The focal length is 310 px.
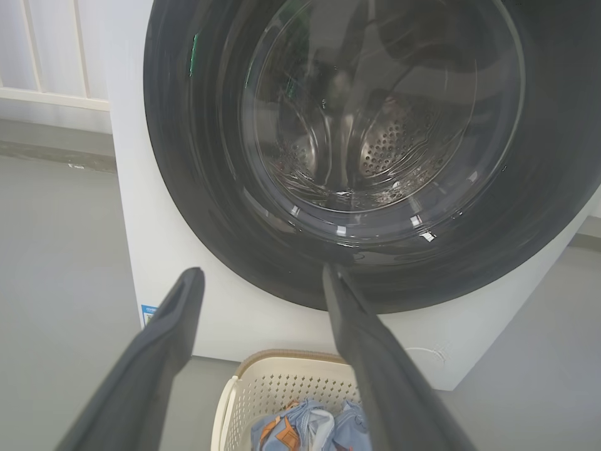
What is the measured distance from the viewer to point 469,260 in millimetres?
397

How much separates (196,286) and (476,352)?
0.58 meters

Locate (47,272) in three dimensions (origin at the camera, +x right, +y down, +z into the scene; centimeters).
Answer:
(-60.1, 11.2, 67.0)

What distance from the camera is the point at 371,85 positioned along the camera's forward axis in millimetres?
361

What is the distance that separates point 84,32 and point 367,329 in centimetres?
144.1

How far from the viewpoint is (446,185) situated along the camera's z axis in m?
0.41

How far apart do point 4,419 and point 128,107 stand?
1.633ft

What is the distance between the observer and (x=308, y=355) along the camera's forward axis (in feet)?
1.49

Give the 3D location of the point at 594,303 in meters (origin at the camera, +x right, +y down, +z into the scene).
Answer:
(0.903, 0.240, 0.985)

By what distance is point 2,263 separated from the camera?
664 mm

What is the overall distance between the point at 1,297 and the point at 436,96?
0.87 metres

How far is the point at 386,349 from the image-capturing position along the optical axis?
0.07m

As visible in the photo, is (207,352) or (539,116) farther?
(207,352)

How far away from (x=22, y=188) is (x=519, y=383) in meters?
1.53

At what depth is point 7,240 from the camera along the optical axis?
737 millimetres

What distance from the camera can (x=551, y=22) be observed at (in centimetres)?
28.6

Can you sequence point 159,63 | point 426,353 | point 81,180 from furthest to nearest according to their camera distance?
1. point 81,180
2. point 426,353
3. point 159,63

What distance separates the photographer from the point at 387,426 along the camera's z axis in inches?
2.34

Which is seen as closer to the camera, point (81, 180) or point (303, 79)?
point (303, 79)

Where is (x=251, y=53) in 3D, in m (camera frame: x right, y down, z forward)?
(-0.050, -0.175, 0.319)

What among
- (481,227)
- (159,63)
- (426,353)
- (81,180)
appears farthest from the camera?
(81,180)

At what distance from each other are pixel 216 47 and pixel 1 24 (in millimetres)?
1360
